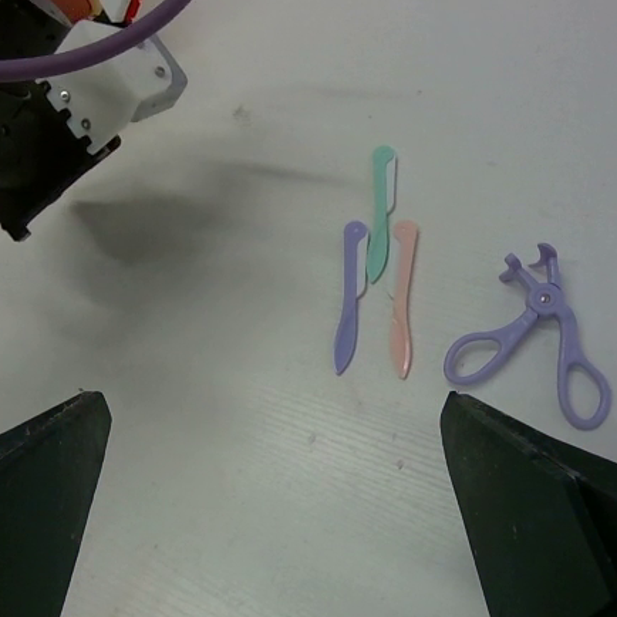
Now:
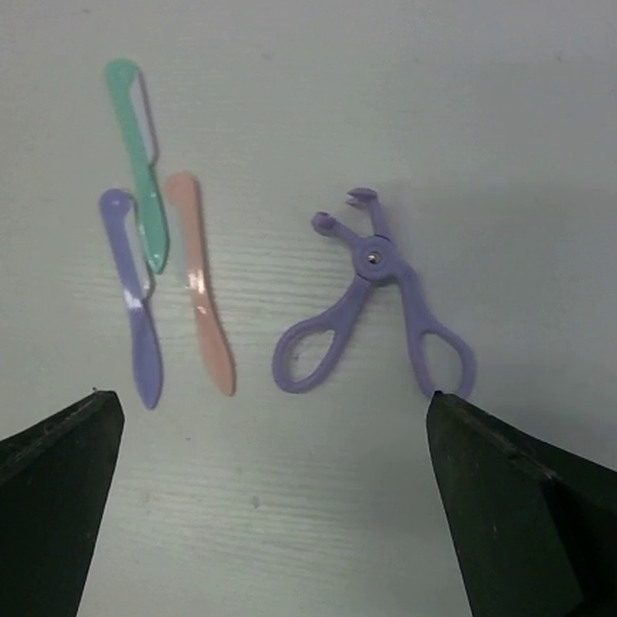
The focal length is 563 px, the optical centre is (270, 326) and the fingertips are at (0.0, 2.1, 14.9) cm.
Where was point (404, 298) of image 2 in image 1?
[561, 334]
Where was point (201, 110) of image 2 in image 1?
[434, 186]
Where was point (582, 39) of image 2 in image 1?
out of view
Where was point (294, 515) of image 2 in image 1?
[430, 483]
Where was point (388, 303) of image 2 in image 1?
[550, 336]
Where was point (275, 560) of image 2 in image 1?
[404, 516]
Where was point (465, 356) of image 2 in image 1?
[604, 390]
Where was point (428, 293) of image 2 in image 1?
[583, 334]
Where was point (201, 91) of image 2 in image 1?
[437, 175]
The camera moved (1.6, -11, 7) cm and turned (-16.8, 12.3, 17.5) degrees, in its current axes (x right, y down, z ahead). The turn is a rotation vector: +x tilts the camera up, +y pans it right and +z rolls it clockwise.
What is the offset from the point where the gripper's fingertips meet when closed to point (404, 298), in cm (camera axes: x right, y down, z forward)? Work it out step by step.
Match in image 1: (561, 334)
Lens distortion: small
Corrected for the turn = (561, 334) rotated by (16.8, -12.3, -17.5) degrees = (399, 103)
Parallax in y = 103 - 298 = -195 px
Pixels from centre = 103 - 326 = -223 px
Depth = (focal length × move down - pixels from centre × move ahead) / parallax = (563 × (-11) - (-223) × 7) / (-195) = (-6193 - (-1561)) / (-195) = -4632 / (-195) = 23.8 cm
Right of the camera = (x - centre x) × depth / focal length = (404 - 270) × 23.8 / 563 = 5.7 cm
Down from the camera = (y - centre y) × depth / focal length = (298 - 326) × 23.8 / 563 = -1.2 cm
Offset = (right, down, depth) - fingertips = (5.7, -1.2, 23.8) - (0.0, 2.1, 14.9) = (5.7, -3.3, 8.9) cm
Is that point where the fingertips would close? no
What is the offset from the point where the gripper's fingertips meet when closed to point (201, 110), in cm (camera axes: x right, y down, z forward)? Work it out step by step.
Match in image 1: (434, 186)
Lens distortion: small
Corrected for the turn = (434, 186) rotated by (16.8, -12.3, -17.5) degrees = (242, -30)
Parallax in y = -30 - 110 = -140 px
Pixels from centre = -30 - 326 = -356 px
Depth = (focal length × move down - pixels from centre × move ahead) / parallax = (563 × (-11) - (-356) × 7) / (-140) = (-6193 - (-2492)) / (-140) = -3701 / (-140) = 26.4 cm
Right of the camera = (x - centre x) × depth / focal length = (201 - 270) × 26.4 / 563 = -3.2 cm
Down from the camera = (y - centre y) × depth / focal length = (110 - 326) × 26.4 / 563 = -10.1 cm
Offset = (right, down, depth) - fingertips = (-3.2, -10.1, 26.4) - (0.0, 2.1, 14.9) = (-3.2, -12.2, 11.5) cm
Is that point where the fingertips would close? no
